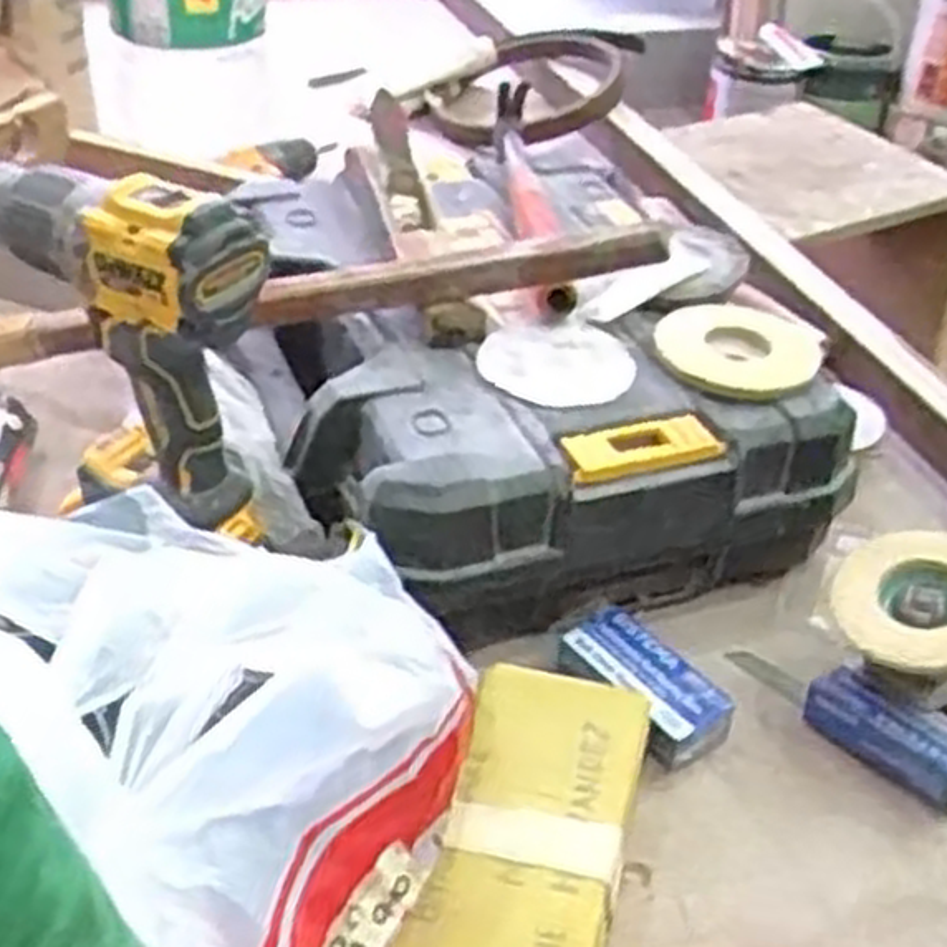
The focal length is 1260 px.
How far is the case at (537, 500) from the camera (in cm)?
77.1
